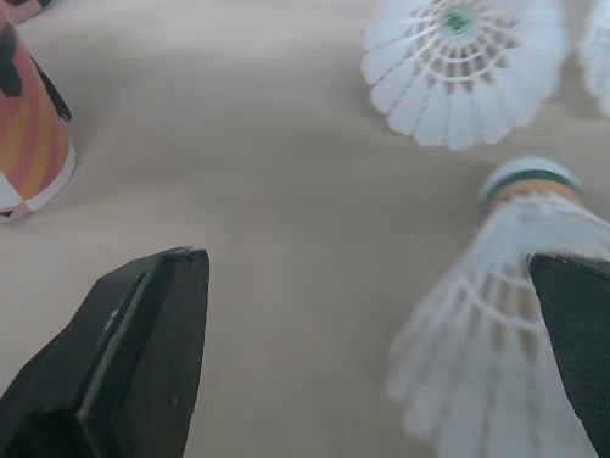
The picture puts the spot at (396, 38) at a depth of 0.200 m.
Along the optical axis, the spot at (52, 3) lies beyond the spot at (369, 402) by 0.278 m.
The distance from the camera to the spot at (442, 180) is 0.164 m.
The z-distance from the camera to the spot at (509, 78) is 0.177 m.
